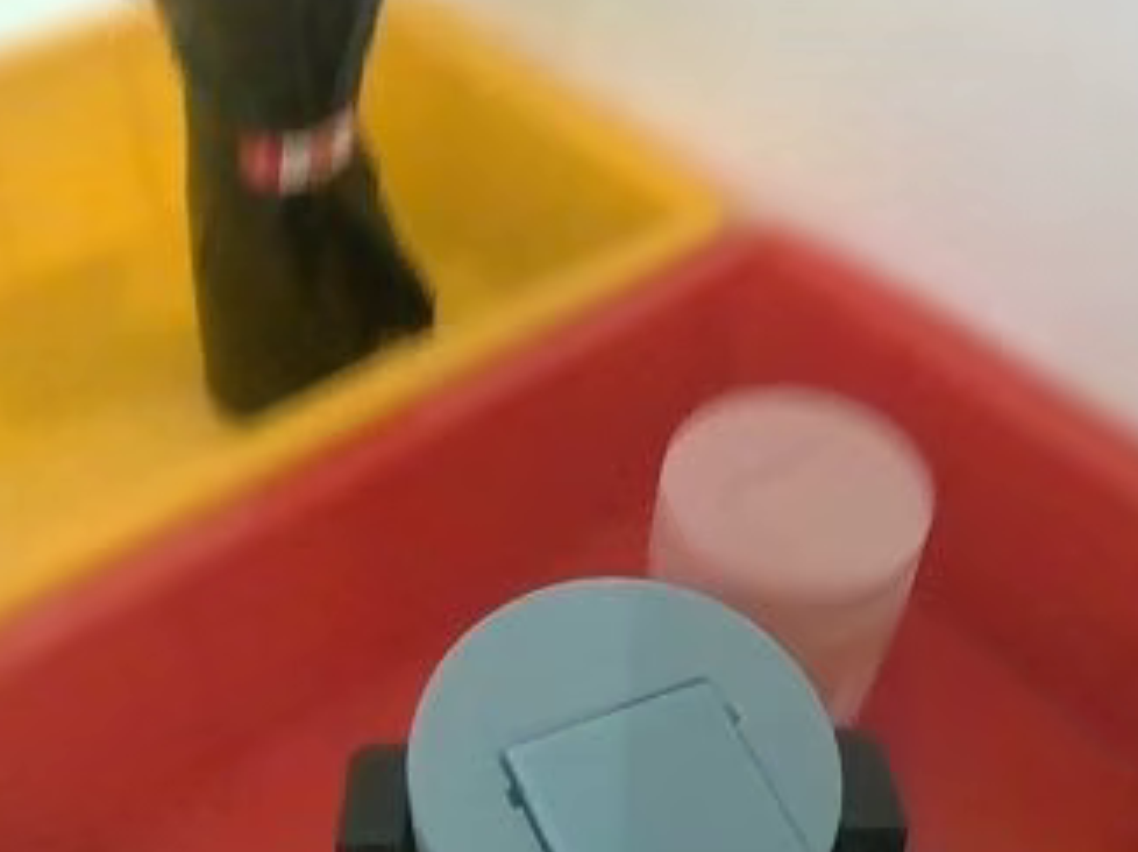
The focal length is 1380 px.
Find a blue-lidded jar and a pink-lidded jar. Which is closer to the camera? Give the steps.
Blue-lidded jar: at (619, 787), depth ≈ 15.5 cm
Pink-lidded jar: at (790, 529), depth ≈ 23.9 cm
Compare the depths: 15.5 < 23.9
Closer: blue-lidded jar
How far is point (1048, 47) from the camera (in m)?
0.266
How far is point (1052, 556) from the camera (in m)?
0.293
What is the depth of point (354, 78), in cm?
28.8
